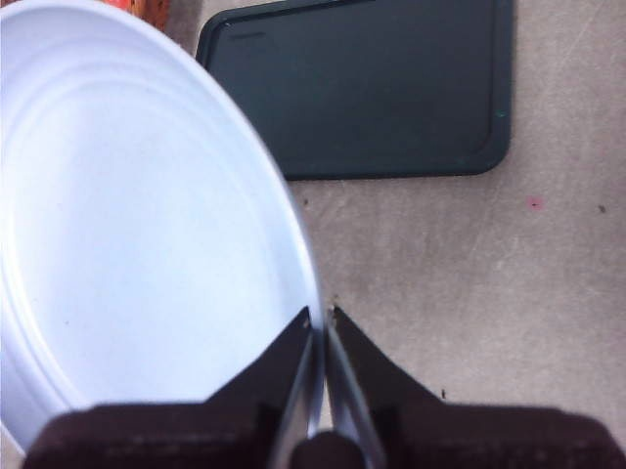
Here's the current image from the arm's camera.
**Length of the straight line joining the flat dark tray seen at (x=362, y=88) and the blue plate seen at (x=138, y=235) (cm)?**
approx 23.0 cm

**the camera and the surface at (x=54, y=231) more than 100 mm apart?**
Yep

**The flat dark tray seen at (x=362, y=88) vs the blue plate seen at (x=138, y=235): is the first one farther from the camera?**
Yep

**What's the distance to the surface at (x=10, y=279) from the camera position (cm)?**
I'd estimate 19.8 cm.

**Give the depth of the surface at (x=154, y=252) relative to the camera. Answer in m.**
The camera is 0.170 m from the surface at (x=154, y=252).

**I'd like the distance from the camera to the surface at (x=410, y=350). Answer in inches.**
Somewhere near 11.4 in.

